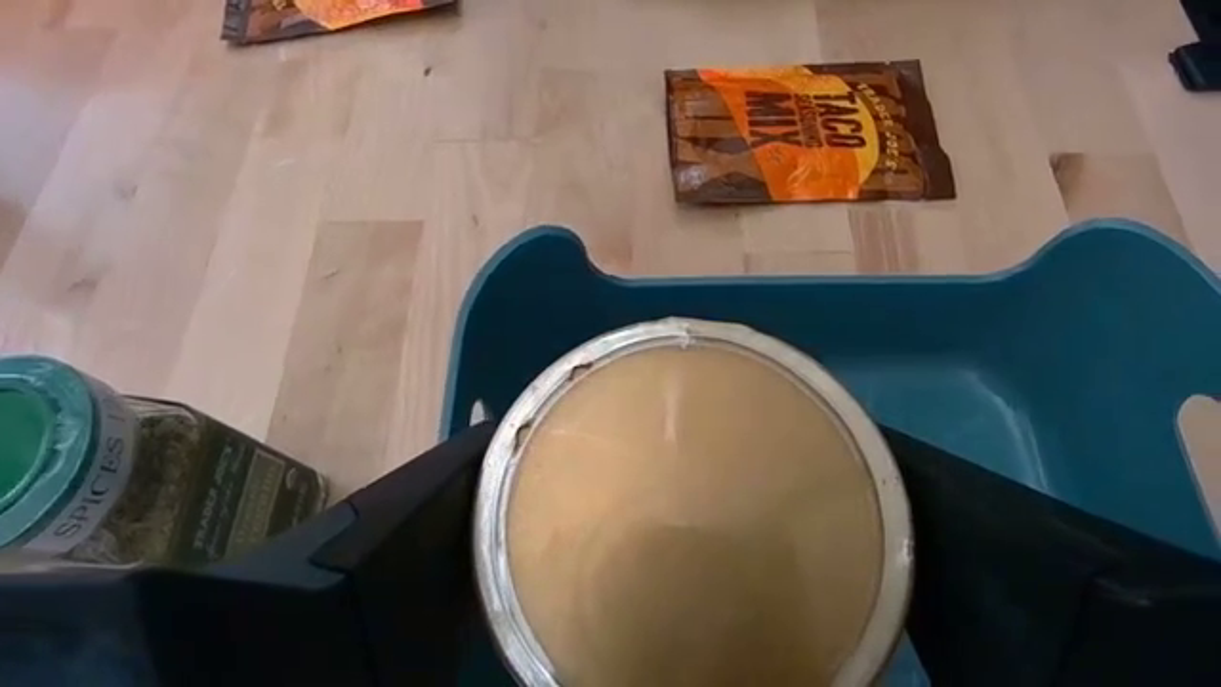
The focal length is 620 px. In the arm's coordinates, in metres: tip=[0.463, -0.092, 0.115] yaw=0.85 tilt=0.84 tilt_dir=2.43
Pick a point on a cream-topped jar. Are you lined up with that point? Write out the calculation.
Cream-topped jar: at (691, 510)
Where the gripper would land if lowered vertically: (672, 457)
Offset right in the picture: about 0.000 m
Offset up in the picture: about -0.015 m
Picture right, in the arm's axes = (cos(yaw), sin(yaw)) = (cos(0.85), sin(0.85)) = (0.660, 0.751)
Picture up, in the arm's axes = (-sin(yaw), cos(yaw)) = (-0.751, 0.660)
Move = offset right * picture right + offset up * picture up = 0.000 * (0.660, 0.751) + (-0.015) * (-0.751, 0.660) = (0.011, -0.010) m
Goal = tip + move = (0.463, -0.092) + (0.011, -0.010) = (0.474, -0.102) m
Length of the move = sqrt(0.011^2 + (-0.010)^2) = 0.015 m
Lined up (within 0.02 m)? 0.015 < 0.02, so yes
